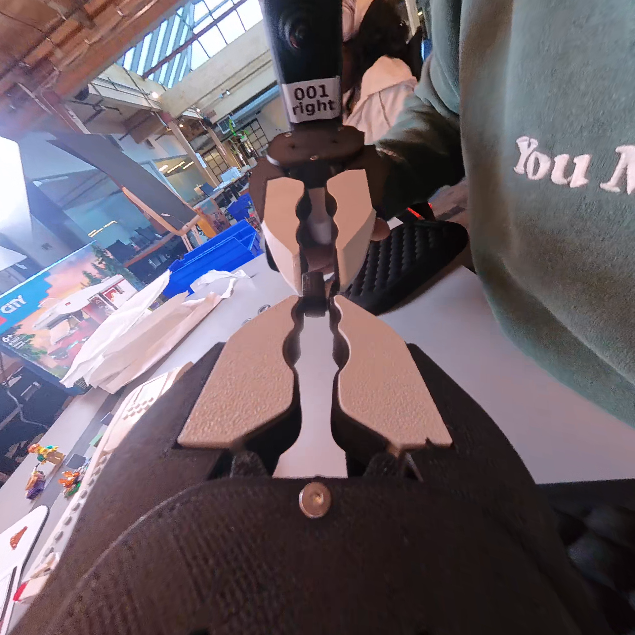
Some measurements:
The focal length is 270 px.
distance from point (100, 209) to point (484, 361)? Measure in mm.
6384mm
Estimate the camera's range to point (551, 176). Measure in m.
0.134m
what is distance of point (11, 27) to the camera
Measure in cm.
301.7cm
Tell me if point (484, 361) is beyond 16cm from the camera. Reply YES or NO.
YES
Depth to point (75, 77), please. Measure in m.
3.719m
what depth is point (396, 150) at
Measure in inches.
11.8in
